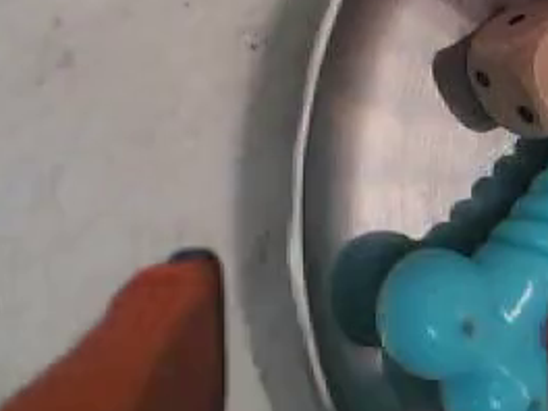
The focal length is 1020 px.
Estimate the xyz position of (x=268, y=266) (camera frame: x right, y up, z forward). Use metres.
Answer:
(-0.001, -0.015, 0.259)

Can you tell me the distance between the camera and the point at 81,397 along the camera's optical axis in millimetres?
88

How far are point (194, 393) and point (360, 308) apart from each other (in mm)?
150

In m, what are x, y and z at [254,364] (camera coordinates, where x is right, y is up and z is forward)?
(-0.004, -0.038, 0.262)

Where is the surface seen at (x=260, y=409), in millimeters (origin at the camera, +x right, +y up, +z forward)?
(-3, -49, 264)

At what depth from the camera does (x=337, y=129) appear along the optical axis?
0.839 ft

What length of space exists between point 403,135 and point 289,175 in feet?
0.109

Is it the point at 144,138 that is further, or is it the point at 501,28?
the point at 501,28

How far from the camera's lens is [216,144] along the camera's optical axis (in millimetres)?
249

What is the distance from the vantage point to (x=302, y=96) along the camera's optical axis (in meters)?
0.257

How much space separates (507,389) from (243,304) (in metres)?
0.069

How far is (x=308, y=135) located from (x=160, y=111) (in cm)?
3.5

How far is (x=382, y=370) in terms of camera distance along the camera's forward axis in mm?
274

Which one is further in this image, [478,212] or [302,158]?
[478,212]

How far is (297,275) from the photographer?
0.804 feet

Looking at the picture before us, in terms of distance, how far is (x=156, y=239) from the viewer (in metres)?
0.246

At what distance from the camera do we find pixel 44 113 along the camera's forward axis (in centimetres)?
23.1

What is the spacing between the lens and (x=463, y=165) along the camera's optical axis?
0.912 ft

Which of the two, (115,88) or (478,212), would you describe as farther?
(478,212)
